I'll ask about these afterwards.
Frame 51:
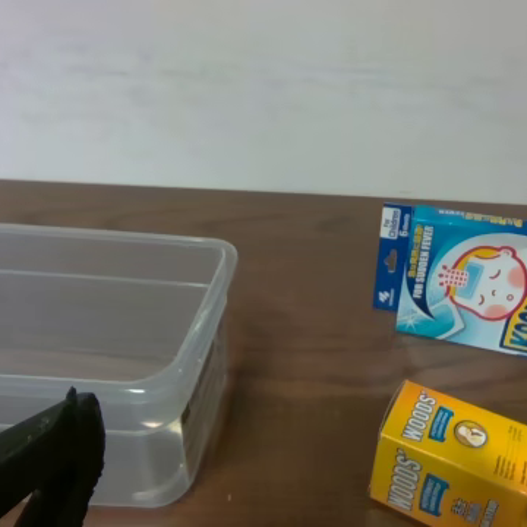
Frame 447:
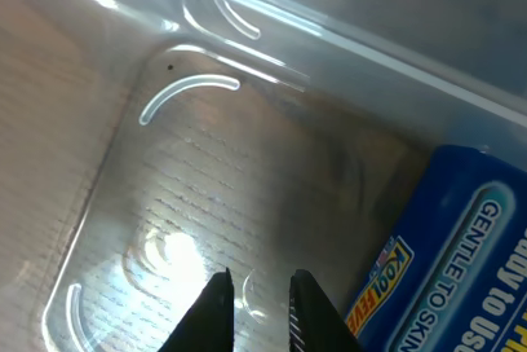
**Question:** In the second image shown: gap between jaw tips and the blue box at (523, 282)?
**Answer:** ~7.0 centimetres

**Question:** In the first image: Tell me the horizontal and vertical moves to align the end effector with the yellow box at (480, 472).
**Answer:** right 6.5 centimetres, down 10.4 centimetres

